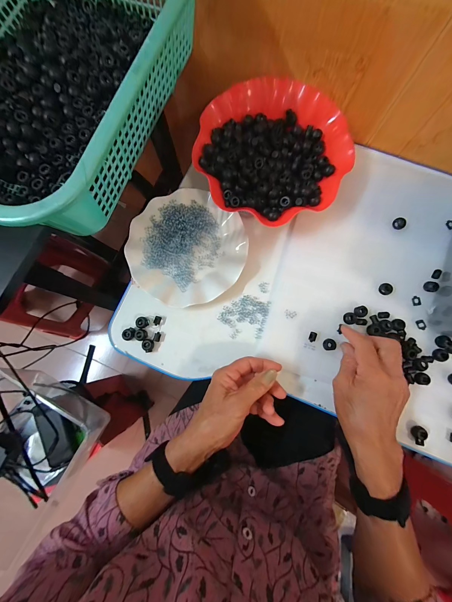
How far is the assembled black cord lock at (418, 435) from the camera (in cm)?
33.1
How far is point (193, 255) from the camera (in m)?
0.365
